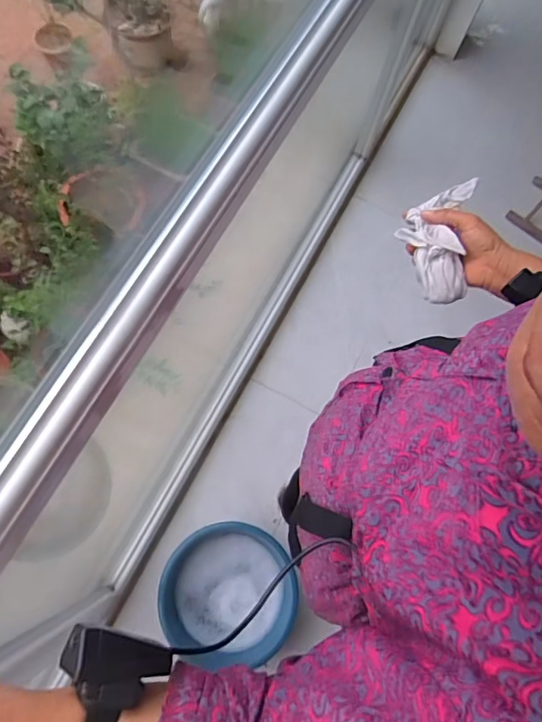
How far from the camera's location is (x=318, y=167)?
1.80 meters

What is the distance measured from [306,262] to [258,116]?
4.075 ft

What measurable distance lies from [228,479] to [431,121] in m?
1.62

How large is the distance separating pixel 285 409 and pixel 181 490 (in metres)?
0.41

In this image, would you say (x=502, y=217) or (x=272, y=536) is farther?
(x=502, y=217)

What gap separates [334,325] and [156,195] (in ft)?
2.58

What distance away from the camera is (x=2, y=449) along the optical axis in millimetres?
427

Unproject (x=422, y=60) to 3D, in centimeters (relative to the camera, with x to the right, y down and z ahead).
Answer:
(63.7, -126.9, 203.1)

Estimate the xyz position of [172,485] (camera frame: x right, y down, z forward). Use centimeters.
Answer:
(-30.0, 38.1, 147.4)

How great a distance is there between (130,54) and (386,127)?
1139mm

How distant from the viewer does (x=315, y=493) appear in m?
0.54

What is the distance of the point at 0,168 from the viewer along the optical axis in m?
1.24

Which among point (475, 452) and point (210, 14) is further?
point (210, 14)

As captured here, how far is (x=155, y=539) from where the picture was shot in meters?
1.40

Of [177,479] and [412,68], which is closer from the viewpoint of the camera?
[177,479]

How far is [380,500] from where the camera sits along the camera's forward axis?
0.36 metres

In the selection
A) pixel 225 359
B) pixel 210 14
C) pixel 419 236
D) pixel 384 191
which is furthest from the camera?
pixel 210 14

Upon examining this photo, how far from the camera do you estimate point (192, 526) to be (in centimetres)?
142.3

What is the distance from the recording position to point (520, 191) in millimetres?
1915

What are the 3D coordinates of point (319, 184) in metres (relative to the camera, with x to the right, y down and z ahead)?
(0.184, -0.665, 1.810)

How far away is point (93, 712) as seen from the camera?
0.991ft

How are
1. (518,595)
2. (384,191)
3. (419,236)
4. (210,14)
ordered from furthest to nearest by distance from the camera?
(210,14)
(384,191)
(419,236)
(518,595)

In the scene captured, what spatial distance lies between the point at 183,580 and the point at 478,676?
1.27 metres
